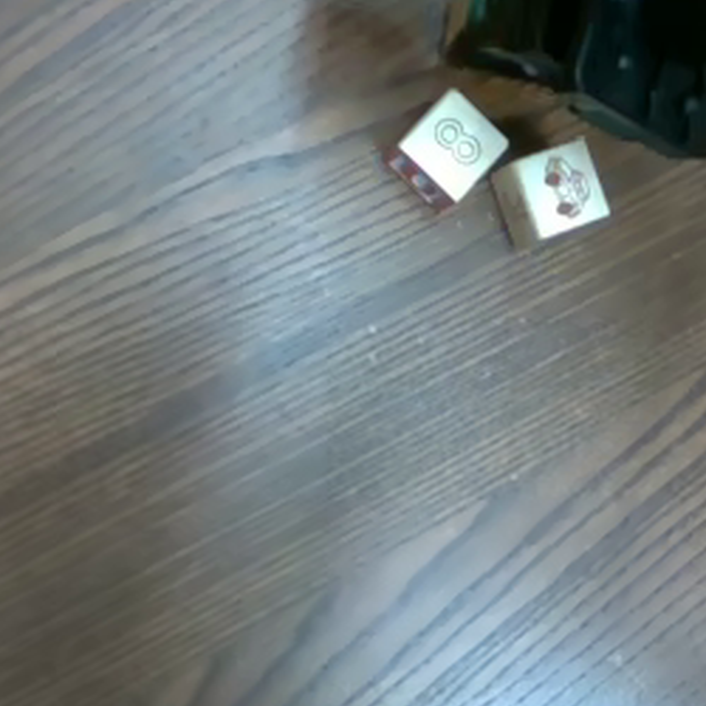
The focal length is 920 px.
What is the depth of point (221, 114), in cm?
35.1
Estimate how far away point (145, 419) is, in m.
0.341
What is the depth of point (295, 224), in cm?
35.3
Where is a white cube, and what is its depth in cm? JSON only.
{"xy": [549, 190], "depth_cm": 33.5}
